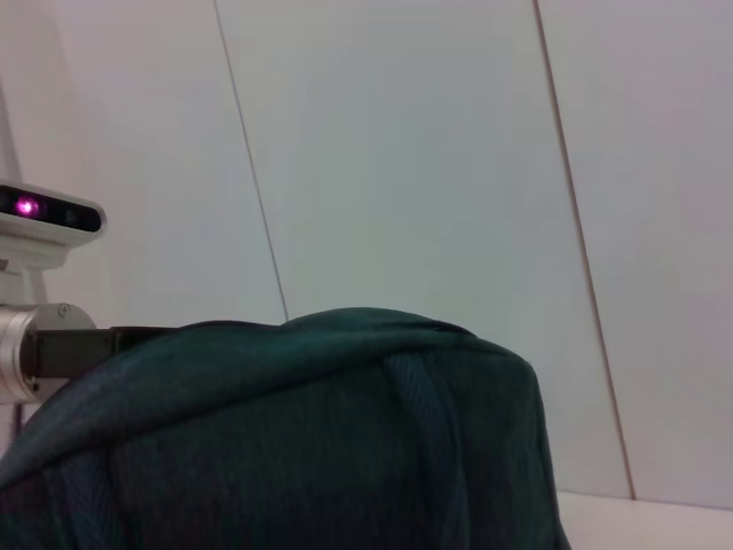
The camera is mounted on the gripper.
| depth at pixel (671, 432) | 0.47 m. |
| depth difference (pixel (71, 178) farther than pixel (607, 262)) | 0.57 m. |
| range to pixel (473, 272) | 0.55 m. |
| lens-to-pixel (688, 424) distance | 0.46 m. |
